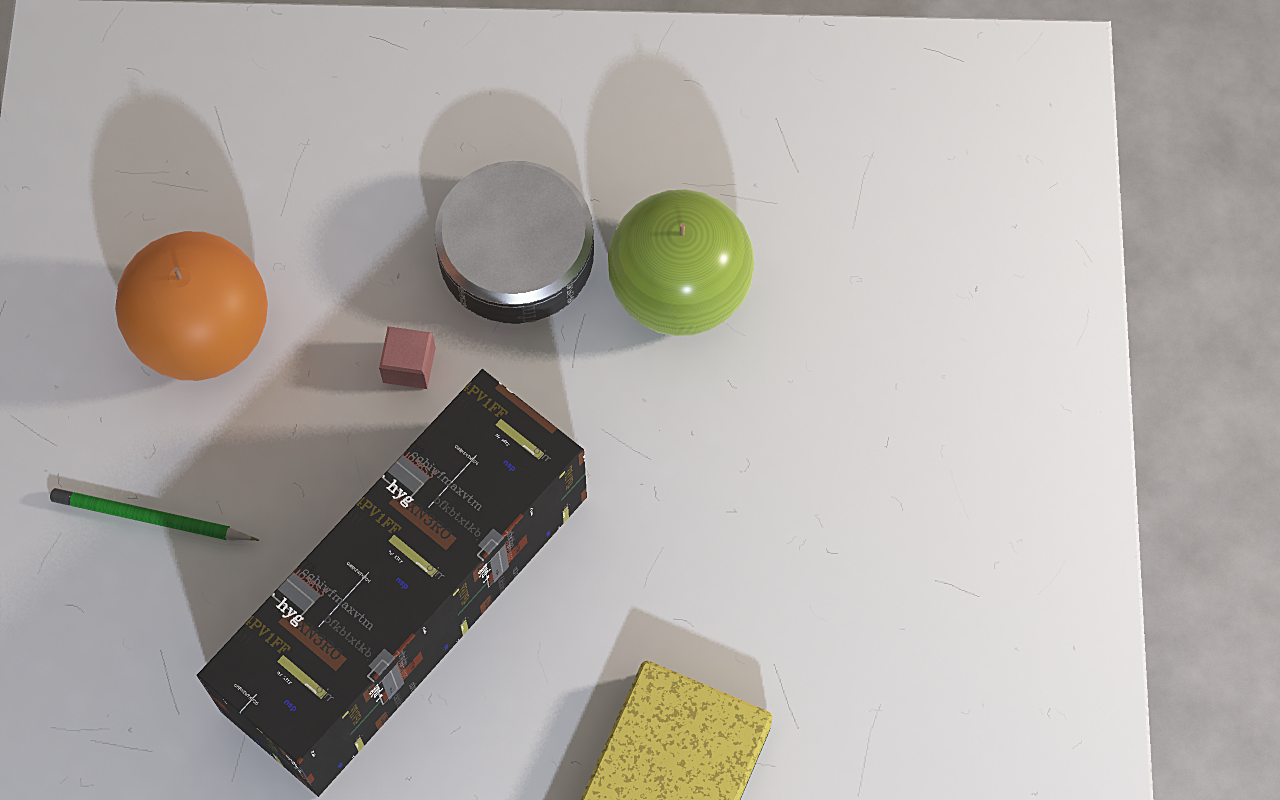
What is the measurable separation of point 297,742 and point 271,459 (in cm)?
18.9

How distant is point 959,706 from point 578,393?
0.261 meters

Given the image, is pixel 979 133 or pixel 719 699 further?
pixel 979 133

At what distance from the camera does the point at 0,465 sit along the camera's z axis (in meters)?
1.271

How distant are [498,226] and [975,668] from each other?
13.49 inches

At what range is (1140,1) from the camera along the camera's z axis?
2.226 m

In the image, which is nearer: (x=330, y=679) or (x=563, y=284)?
(x=330, y=679)

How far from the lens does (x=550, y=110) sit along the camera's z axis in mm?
1349

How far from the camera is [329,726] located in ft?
3.752

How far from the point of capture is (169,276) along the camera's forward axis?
123.2 cm

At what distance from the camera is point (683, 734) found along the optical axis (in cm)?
119.4

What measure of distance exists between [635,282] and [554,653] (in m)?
0.196

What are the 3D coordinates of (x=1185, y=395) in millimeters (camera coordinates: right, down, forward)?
(474, -4, 2083)

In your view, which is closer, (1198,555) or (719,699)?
(719,699)

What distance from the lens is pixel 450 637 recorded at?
1.218 metres

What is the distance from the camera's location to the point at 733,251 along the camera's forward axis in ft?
4.096

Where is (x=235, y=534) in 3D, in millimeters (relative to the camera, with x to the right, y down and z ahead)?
(-211, 70, 1251)
